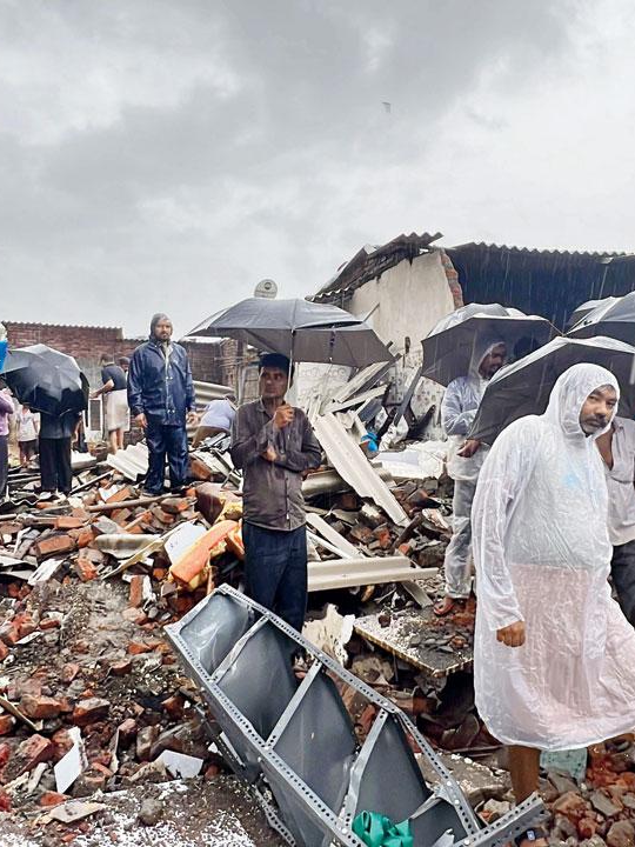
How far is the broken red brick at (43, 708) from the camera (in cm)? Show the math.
Edge pixels: (19, 707), (68, 707)
Actual size ≈ 29.0 cm
Apparent size = 68 − 19 = 49 px
Focal length ≈ 580 px
Depth = focal length × actual size ÷ apparent size = 580 × 29.0 ÷ 49 = 343.3 cm
